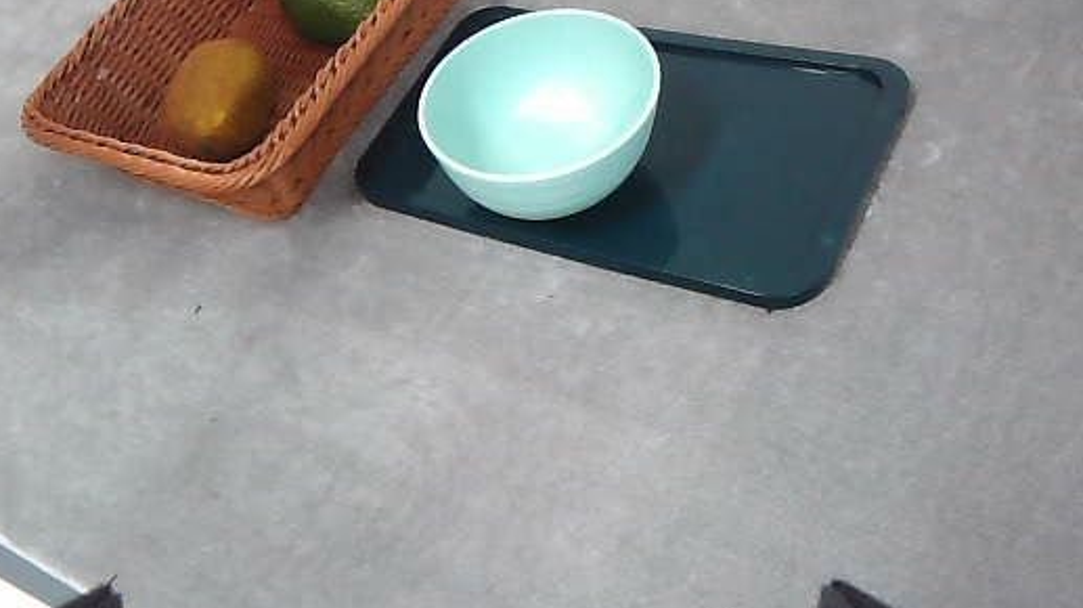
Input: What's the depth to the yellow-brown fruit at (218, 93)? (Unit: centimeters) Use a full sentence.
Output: Along the camera's viewing axis, the yellow-brown fruit at (218, 93) is 53.9 cm out.
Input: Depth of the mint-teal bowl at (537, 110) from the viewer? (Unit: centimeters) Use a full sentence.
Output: The range from the camera to the mint-teal bowl at (537, 110) is 51.5 cm.
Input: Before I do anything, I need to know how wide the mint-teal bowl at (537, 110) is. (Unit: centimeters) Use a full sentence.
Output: From the image, the width of the mint-teal bowl at (537, 110) is estimated at 11.7 cm.
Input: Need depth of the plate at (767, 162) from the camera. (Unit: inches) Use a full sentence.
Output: Measured from the camera, the plate at (767, 162) is 18.8 in away.
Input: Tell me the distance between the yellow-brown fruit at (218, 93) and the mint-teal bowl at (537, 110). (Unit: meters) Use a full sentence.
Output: The mint-teal bowl at (537, 110) lies at a distance from the yellow-brown fruit at (218, 93) of about 0.182 m.
